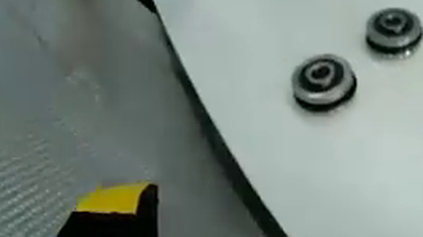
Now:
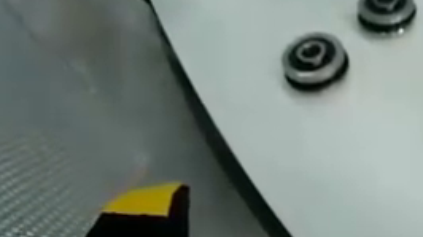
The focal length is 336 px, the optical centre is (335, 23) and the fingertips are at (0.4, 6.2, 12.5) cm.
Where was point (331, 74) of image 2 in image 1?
[340, 95]
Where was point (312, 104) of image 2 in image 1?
[321, 124]
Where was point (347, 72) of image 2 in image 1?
[355, 93]
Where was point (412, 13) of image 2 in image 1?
[420, 35]
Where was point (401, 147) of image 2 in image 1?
[409, 167]
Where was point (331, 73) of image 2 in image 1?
[340, 95]
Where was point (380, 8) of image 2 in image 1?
[388, 30]
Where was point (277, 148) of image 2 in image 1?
[286, 167]
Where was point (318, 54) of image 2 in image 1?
[327, 76]
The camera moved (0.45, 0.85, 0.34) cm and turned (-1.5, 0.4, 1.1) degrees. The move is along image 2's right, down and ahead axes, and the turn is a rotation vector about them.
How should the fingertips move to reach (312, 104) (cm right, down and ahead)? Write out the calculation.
In image 1: (321, 124)
Lens distortion: too large to triangulate
Depth by eye ≈ 21.2 cm
Right of the camera = (x − centre x) × depth / focal length = (312 − 335) × 21.2 / 336 = -1.5 cm
Down from the camera = (y − centre y) × depth / focal length = (104 − 23) × 21.2 / 336 = 5.1 cm
Offset = (right, down, depth) − fingertips = (-1.5, 5.1, 21.2) − (0.4, 6.2, 12.5) = (-1.9, -1.1, 8.7) cm
Between the fingers? no
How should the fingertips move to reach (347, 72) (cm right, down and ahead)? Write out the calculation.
In image 1: (355, 93)
Lens distortion: too large to triangulate
Depth by eye ≈ 22.8 cm
Right of the camera = (x − centre x) × depth / focal length = (347 − 335) × 22.8 / 336 = 0.8 cm
Down from the camera = (y − centre y) × depth / focal length = (72 − 23) × 22.8 / 336 = 3.3 cm
Offset = (right, down, depth) − fingertips = (0.8, 3.3, 22.8) − (0.4, 6.2, 12.5) = (0.4, -2.9, 10.3) cm
Between the fingers? no
